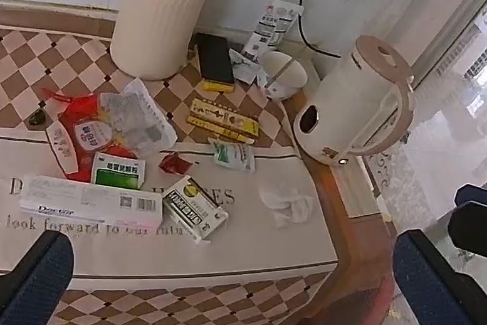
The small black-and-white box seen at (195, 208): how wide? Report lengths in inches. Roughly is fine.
4 inches

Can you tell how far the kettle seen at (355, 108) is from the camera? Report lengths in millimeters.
714 millimeters

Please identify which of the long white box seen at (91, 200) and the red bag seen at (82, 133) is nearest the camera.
the long white box

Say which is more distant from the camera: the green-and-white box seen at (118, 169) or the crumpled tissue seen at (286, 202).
the crumpled tissue

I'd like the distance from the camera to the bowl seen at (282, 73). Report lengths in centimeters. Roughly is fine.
88 centimeters

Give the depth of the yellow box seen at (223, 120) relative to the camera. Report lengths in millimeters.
773 millimeters

